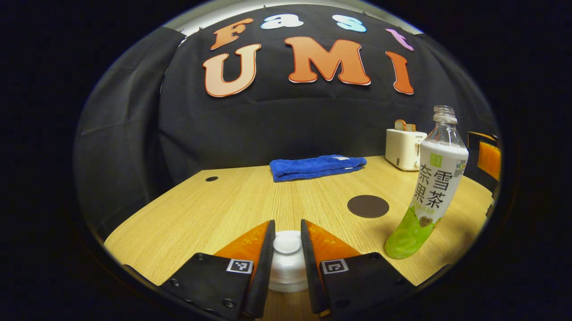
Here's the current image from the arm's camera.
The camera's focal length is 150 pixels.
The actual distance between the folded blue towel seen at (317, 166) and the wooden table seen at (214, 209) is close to 14.9 inches.
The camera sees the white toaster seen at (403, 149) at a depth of 15.2 inches.
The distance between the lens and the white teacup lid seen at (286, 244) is 3.9 inches.
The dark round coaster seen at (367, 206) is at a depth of 11.1 inches.
